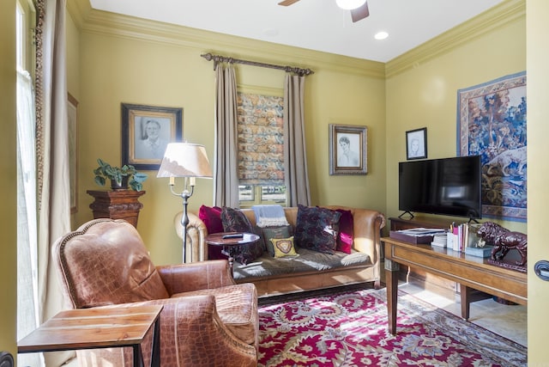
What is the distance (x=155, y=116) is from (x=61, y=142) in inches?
58.8

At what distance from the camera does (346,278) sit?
3330 mm

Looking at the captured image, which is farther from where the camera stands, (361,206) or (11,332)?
(361,206)

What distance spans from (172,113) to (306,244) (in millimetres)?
2121

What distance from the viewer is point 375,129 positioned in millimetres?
4594

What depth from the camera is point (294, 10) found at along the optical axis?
3.13 metres

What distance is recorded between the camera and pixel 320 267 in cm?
314

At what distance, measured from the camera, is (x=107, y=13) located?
3.18 metres

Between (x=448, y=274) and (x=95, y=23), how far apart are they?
12.8 feet

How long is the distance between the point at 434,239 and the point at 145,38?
3.47 meters

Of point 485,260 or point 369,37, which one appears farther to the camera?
point 369,37

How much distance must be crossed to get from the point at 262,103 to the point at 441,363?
3152 mm

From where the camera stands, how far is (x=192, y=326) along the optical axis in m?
1.39

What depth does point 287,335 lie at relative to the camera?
7.91 ft

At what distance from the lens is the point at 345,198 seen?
14.5ft

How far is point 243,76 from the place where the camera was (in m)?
3.83

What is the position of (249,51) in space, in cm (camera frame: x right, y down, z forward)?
(-31, -164, 385)

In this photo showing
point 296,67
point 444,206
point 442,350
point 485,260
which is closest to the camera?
point 485,260

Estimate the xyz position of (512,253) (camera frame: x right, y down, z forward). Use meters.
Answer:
(1.50, 0.44, 1.96)

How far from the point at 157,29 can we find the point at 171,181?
1.83m

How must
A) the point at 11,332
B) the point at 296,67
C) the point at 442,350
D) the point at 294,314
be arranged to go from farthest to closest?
the point at 296,67, the point at 294,314, the point at 442,350, the point at 11,332

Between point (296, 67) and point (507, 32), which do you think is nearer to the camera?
point (507, 32)

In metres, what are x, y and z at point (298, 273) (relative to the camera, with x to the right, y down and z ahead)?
(0.24, 0.90, 3.10)
